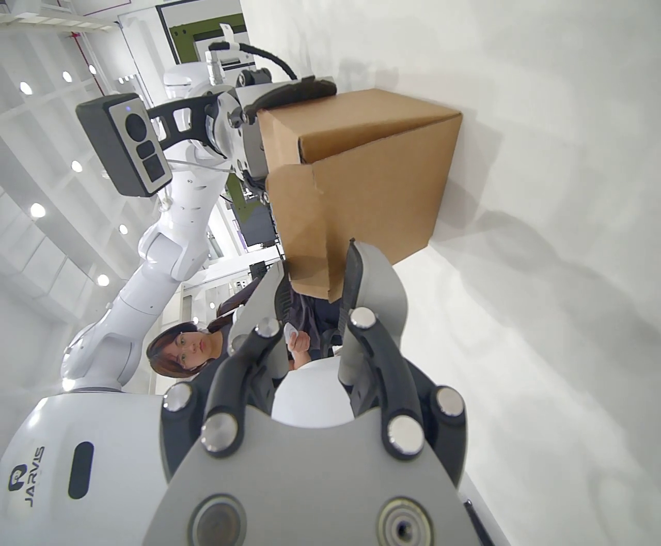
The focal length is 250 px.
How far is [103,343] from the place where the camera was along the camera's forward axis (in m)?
0.469

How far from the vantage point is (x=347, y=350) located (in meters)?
0.083

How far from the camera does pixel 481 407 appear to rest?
0.168 m

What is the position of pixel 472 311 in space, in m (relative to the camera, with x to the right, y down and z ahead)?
(0.092, 0.032, 0.145)

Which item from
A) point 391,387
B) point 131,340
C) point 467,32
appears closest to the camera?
point 391,387

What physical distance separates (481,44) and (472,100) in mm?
20

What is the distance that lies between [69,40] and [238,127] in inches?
337.22

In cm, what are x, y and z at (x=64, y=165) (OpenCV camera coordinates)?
(-504.1, -183.4, 447.0)

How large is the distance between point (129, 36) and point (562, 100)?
817.1cm

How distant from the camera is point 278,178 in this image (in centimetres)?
9.7

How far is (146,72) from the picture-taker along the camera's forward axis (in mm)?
5422

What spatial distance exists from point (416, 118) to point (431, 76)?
32mm

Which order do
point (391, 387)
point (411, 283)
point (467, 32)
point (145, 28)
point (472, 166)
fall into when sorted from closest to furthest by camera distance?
1. point (391, 387)
2. point (467, 32)
3. point (472, 166)
4. point (411, 283)
5. point (145, 28)

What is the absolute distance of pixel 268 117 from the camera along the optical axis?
12.5 cm

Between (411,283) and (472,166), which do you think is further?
(411,283)

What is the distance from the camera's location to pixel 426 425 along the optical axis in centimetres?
6.3

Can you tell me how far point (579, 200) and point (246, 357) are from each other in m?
0.120

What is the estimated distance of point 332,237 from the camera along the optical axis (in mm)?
108

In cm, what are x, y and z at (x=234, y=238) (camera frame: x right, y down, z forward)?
(-220.2, -53.1, 620.6)

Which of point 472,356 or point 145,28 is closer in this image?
point 472,356

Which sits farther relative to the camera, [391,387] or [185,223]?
[185,223]

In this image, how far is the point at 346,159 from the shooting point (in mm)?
96
